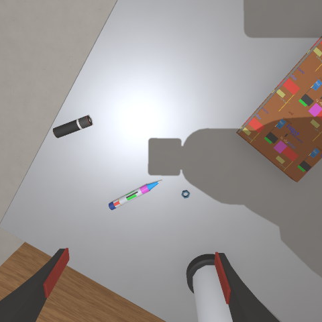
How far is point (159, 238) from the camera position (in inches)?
18.20

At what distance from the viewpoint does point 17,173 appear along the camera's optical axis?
1149mm

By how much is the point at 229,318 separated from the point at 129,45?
434 mm

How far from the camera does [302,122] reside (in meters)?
0.389

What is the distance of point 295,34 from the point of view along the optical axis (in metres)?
0.376

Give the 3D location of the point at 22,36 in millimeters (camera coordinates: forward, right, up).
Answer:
(1005, -592, 534)

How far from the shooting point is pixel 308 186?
0.432 m

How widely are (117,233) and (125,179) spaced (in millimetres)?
112

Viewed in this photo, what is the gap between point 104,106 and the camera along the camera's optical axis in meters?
0.406

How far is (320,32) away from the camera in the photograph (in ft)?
1.228

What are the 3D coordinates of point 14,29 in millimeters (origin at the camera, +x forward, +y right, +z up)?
(1000, -624, 558)

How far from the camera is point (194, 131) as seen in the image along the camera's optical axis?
16.26 inches

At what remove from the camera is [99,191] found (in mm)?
442

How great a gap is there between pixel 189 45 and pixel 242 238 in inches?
14.07

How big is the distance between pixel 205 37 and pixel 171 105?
117 millimetres

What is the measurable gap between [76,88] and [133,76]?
0.099m

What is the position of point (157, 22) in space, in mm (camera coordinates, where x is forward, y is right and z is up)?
(375, -6, 216)
